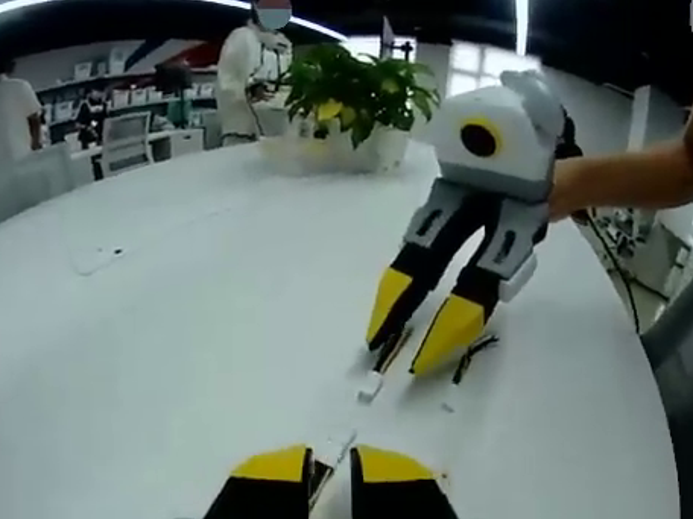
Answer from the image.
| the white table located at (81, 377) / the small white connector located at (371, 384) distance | 0.200 meters |
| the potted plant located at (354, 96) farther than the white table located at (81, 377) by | 0.472 meters |
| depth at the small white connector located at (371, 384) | 0.180 meters |
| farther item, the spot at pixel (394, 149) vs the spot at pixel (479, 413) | the spot at pixel (394, 149) |
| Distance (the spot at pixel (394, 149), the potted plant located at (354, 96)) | 0.155 meters |
